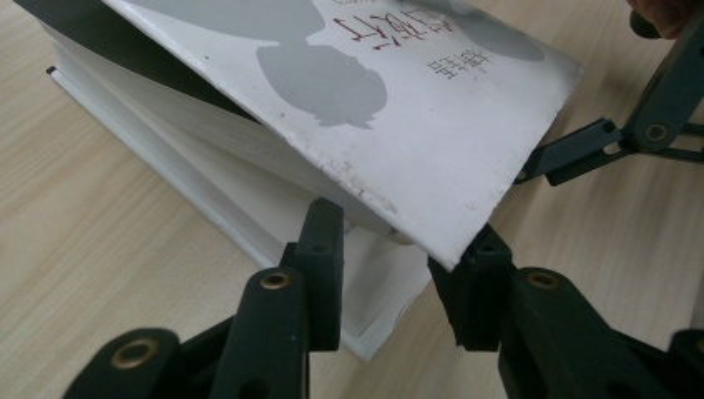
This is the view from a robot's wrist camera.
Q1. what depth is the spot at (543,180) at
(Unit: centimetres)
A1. 17.5 centimetres

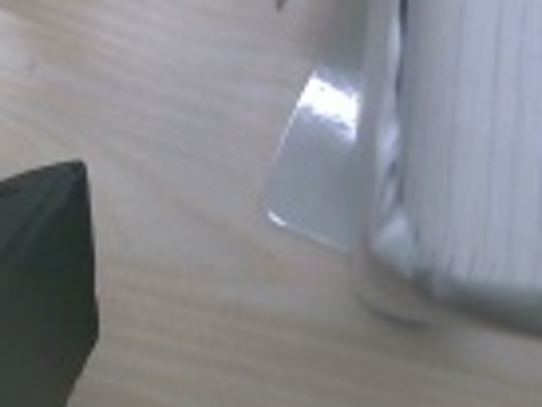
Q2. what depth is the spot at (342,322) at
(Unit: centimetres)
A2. 28.2 centimetres

